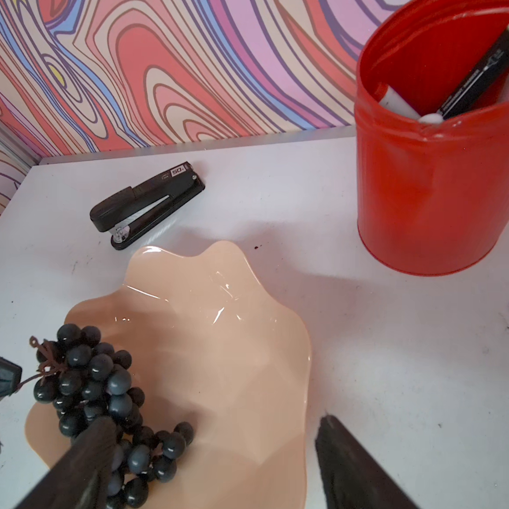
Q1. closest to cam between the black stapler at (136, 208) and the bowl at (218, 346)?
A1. The bowl.

